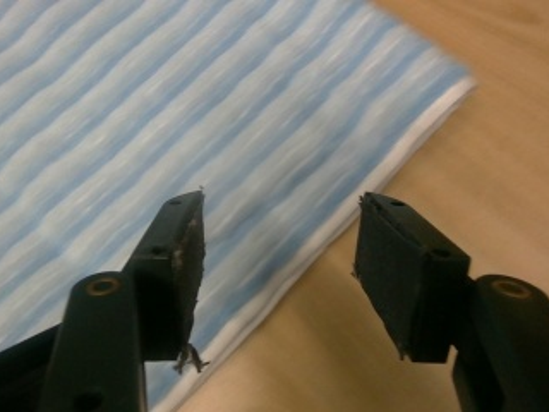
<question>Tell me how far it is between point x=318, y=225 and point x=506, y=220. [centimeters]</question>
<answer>8.0 cm</answer>
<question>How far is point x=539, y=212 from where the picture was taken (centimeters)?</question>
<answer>16.7 cm</answer>
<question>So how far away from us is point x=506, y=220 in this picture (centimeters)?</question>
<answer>16.6 cm</answer>
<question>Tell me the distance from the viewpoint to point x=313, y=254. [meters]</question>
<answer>0.161 m</answer>
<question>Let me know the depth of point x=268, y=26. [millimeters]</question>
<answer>192 mm</answer>
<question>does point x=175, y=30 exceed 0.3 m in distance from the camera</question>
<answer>Nope</answer>
